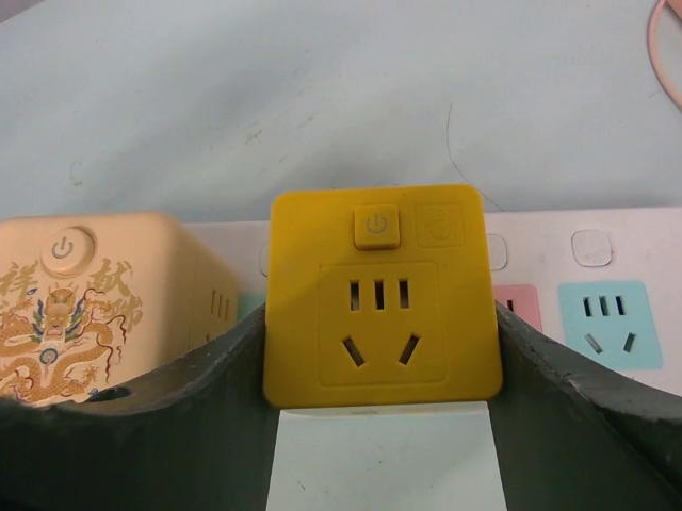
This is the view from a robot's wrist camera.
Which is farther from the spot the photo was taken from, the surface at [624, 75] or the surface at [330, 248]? The surface at [624, 75]
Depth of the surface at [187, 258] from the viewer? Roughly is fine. ~13 centimetres
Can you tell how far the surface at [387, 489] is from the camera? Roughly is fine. ~18 centimetres
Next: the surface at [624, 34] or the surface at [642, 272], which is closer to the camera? The surface at [642, 272]
